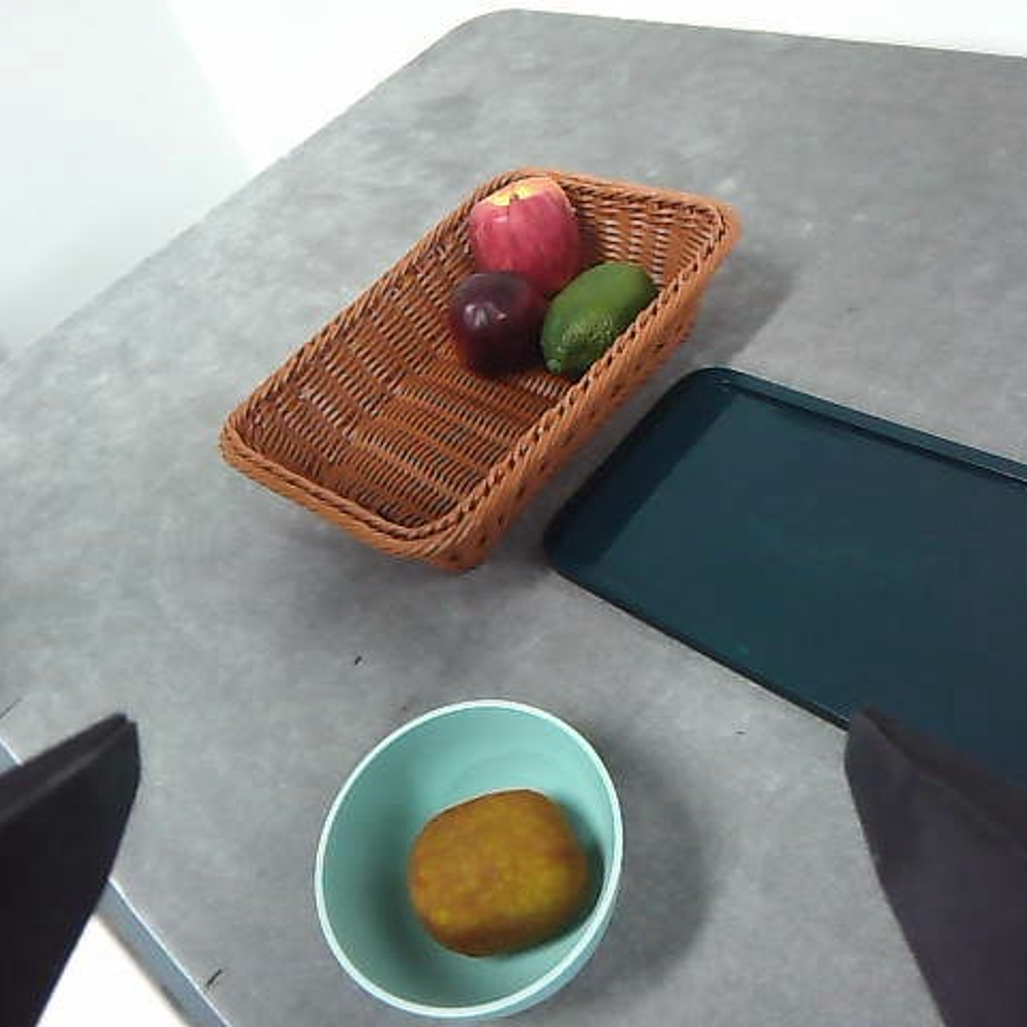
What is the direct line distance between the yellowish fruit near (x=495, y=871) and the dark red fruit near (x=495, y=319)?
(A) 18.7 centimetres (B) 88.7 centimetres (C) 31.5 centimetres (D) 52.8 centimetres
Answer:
C
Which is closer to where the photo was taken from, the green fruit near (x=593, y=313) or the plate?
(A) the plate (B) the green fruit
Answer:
A
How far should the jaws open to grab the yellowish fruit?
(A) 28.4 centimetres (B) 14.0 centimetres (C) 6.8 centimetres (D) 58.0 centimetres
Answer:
C
